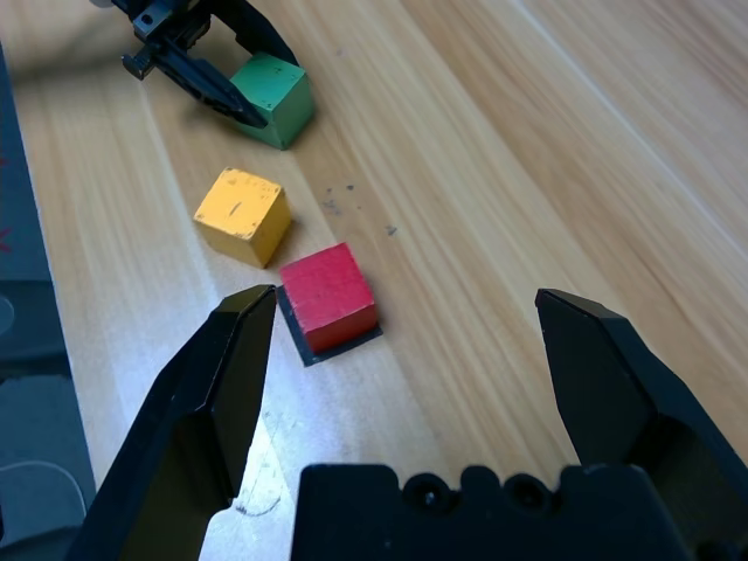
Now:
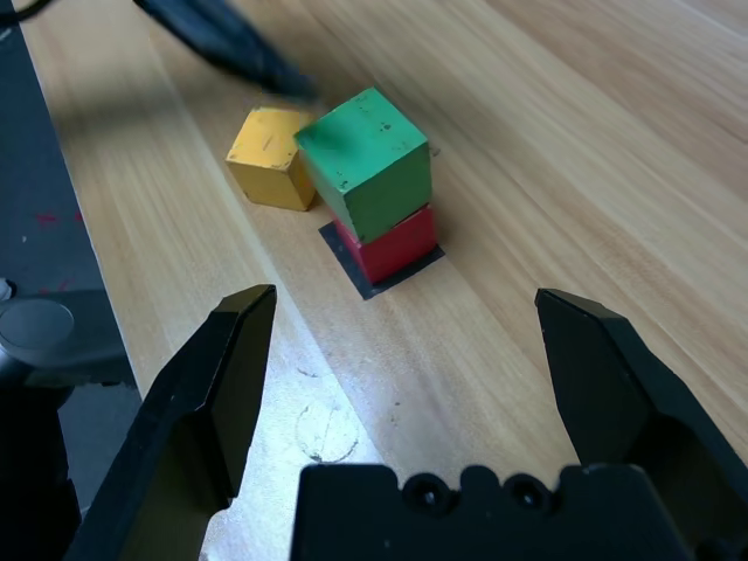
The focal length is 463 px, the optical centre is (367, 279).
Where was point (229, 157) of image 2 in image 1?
[197, 216]
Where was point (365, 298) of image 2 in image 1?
[305, 365]
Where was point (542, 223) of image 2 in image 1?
[471, 318]
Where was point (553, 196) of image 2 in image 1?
[484, 294]
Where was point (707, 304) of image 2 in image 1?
hidden
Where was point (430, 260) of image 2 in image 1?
[369, 337]
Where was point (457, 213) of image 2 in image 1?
[399, 295]
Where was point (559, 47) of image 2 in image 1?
[515, 147]
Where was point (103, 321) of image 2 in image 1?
[47, 318]
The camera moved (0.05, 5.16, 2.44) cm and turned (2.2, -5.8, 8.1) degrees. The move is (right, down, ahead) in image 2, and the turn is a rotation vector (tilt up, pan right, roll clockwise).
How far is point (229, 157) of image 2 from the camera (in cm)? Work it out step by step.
Match in image 1: (197, 216)
Lens distortion: small
Corrected for the turn = (197, 216) rotated by (-2.2, 5.8, -8.1) degrees = (243, 256)
Shift in y = 256 - 157 = 99 px
Pixels from centre = 256 - 279 = -23 px
Depth = (focal length * move down - pixels from centre * move ahead) / shift = (463 * 5.16 - (-23) * 2.44) / 99 = (2389.08 - (-56.12)) / 99 = 2445.2 / 99 = 24.7 cm
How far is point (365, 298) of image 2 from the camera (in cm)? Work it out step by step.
Match in image 1: (305, 365)
Lens distortion: small
Corrected for the turn = (305, 365) rotated by (-2.2, 5.8, -8.1) degrees = (366, 387)
Shift in y = 387 - 298 = 89 px
Pixels from centre = 387 - 279 = 108 px
Depth = (focal length * move down - pixels from centre * move ahead) / shift = (463 * 5.16 - 108 * 2.44) / 89 = (2389.08 - 263.52) / 89 = 2125.56 / 89 = 23.9 cm
